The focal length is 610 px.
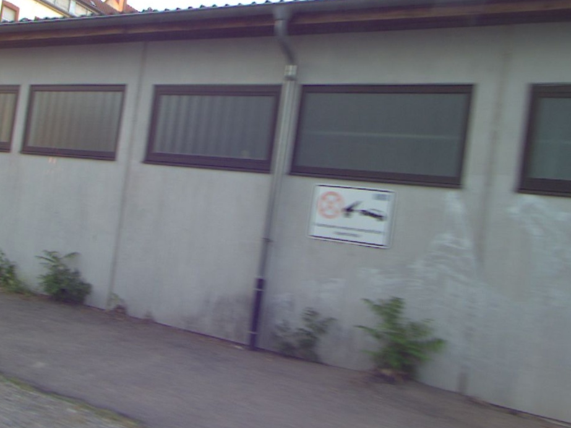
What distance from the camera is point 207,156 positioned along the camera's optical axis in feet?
25.2

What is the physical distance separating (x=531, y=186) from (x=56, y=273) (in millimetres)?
6083

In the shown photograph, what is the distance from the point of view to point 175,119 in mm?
7921

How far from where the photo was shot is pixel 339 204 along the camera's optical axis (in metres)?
6.91

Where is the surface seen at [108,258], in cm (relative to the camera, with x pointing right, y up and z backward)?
(-242, -58, -811)

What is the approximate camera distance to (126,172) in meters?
8.12

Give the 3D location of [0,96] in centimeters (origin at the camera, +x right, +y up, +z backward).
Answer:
(-457, 182, -936)

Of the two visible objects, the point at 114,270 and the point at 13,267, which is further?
the point at 13,267

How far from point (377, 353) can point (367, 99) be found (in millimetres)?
2643

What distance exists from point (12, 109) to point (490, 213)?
7.34 m

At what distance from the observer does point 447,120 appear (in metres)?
6.58

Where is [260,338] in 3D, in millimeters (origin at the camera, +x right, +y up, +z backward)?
(-301, -1395, -7070)

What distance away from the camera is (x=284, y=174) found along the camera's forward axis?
720 centimetres

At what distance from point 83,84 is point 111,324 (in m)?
3.41

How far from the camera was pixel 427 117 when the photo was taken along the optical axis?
665 centimetres

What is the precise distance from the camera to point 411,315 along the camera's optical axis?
256 inches

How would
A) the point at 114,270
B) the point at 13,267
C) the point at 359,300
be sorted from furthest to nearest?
the point at 13,267 → the point at 114,270 → the point at 359,300

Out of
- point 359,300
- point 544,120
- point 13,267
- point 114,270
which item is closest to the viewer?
point 544,120

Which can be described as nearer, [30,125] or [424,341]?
[424,341]

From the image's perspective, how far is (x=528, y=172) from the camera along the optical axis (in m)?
6.24

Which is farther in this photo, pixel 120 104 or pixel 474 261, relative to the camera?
pixel 120 104

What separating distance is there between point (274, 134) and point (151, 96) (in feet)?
6.25

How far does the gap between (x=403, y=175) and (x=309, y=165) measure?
41.2 inches
